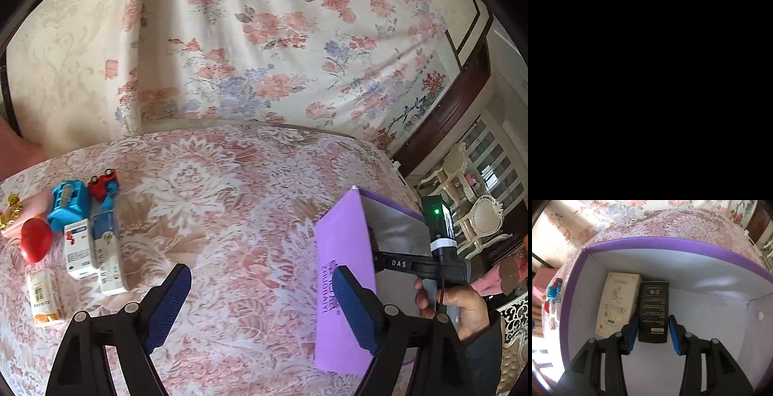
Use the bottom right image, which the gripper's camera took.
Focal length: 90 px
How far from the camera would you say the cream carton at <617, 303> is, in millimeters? 114 mm
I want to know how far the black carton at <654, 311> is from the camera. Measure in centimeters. 11.3 cm
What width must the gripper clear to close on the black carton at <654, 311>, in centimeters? 3.7 cm
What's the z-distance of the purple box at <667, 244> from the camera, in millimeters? 65 mm
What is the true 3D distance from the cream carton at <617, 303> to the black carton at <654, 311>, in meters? 0.048 m
